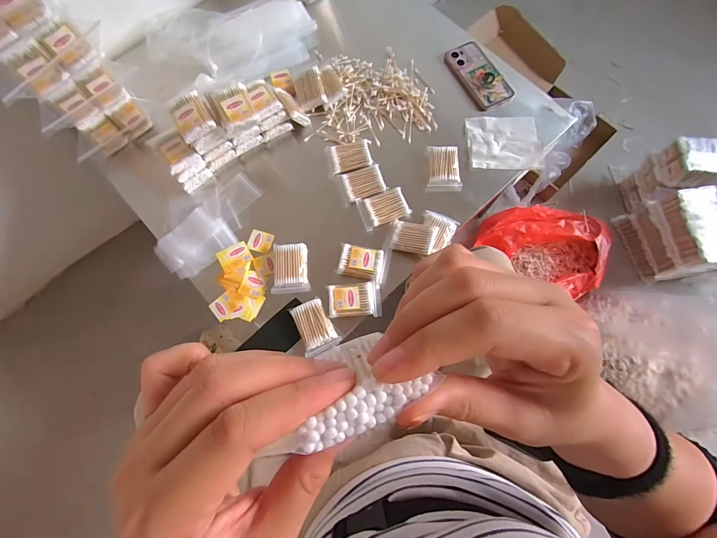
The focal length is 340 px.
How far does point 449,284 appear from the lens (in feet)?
0.459

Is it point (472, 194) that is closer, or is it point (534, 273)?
point (472, 194)

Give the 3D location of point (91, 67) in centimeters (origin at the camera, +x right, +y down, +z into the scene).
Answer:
(-43.1, -32.5, 55.3)

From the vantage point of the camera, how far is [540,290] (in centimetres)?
14.6

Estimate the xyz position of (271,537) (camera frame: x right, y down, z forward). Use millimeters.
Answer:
(-35, 108, 138)

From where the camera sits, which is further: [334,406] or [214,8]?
[214,8]

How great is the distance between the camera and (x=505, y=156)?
2.182 ft

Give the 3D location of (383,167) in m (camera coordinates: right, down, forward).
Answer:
(0.049, -0.198, 0.670)

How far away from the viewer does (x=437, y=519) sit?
28.3 centimetres

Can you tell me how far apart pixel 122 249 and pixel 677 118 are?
1.747m

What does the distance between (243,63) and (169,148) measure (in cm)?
23.6

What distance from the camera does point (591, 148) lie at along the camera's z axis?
1071 millimetres

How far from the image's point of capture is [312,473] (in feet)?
0.459

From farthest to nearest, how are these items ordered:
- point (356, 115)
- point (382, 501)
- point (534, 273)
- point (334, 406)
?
point (534, 273) → point (356, 115) → point (382, 501) → point (334, 406)

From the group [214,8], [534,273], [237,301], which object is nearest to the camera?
[237,301]

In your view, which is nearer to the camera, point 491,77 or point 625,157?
point 491,77

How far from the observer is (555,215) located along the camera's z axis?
3.310 ft

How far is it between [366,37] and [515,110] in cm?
41.6

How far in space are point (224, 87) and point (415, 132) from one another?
358mm

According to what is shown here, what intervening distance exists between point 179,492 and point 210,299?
532mm

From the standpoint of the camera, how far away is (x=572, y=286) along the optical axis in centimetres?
93.8

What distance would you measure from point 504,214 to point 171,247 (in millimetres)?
892

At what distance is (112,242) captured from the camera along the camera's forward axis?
3.473 feet
